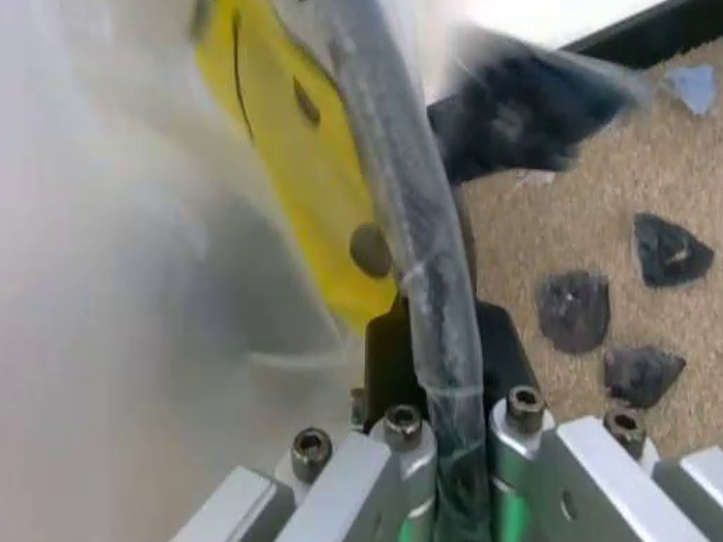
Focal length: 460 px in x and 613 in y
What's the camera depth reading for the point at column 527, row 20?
43.0 cm

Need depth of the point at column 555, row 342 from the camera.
37.5 cm

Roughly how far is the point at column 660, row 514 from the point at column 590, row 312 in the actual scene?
34.7 cm

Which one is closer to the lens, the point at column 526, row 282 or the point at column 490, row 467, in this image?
The point at column 490, row 467

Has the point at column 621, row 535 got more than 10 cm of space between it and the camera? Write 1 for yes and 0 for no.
0

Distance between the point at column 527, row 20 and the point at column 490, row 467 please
41.7 cm

